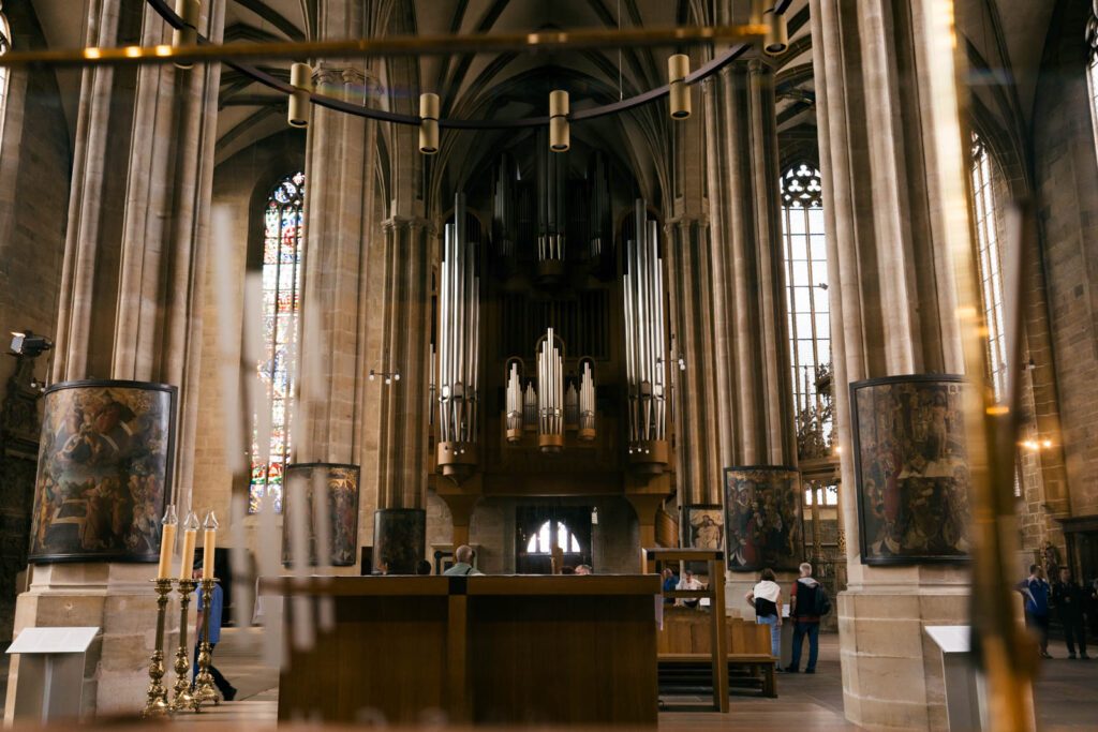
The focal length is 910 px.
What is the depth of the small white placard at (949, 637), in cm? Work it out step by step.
Opposite edges: (925, 632), (969, 631)
Real size ≈ 27.2 cm
Apparent size = √((969 − 925)² + (632 − 631)²) = 44 px
Distance from the camera = focal length × real size ÷ apparent size = 910 × 27.2 ÷ 44 = 562.5 cm
